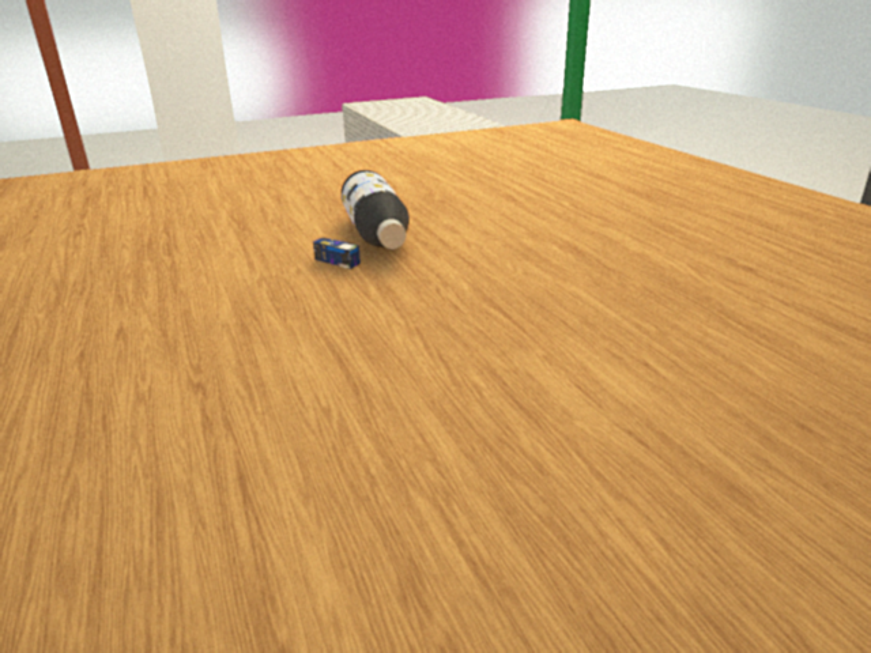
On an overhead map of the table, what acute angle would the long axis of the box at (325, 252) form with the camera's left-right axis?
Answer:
About 33°.
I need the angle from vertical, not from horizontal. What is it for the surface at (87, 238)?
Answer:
About 90°.
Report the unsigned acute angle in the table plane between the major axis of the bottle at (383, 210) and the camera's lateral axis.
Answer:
About 74°.
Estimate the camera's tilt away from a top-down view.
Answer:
About 62°.
